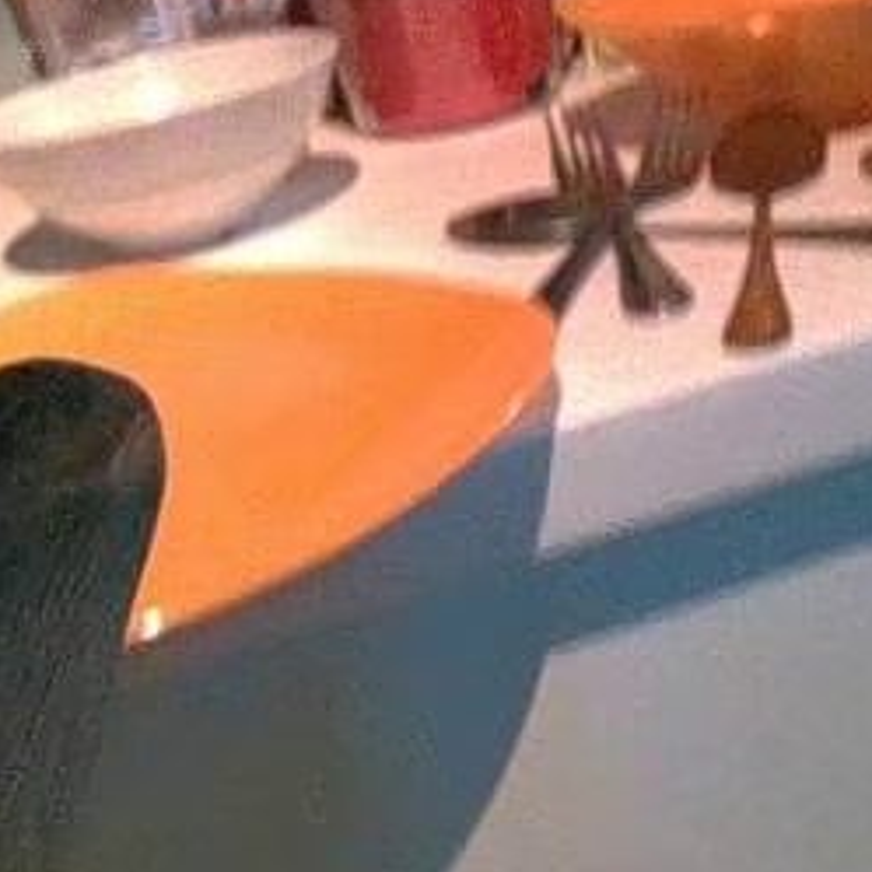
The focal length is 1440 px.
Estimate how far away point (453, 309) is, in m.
0.42
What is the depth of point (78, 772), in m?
0.09
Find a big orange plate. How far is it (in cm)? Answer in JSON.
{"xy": [316, 397], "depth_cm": 39.8}
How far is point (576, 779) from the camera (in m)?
0.42
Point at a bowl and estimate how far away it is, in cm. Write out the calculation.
Pixel: (176, 162)
Opposite edges: (23, 192), (325, 100)
Span in pixels = sqrt((325 - 23)^2 + (192 - 100)^2) = 316 px
True span ≈ 12.3 cm
Distance from the camera = focal length * true span / span in pixels = 1440 * 12.3 / 316 = 56.1 cm
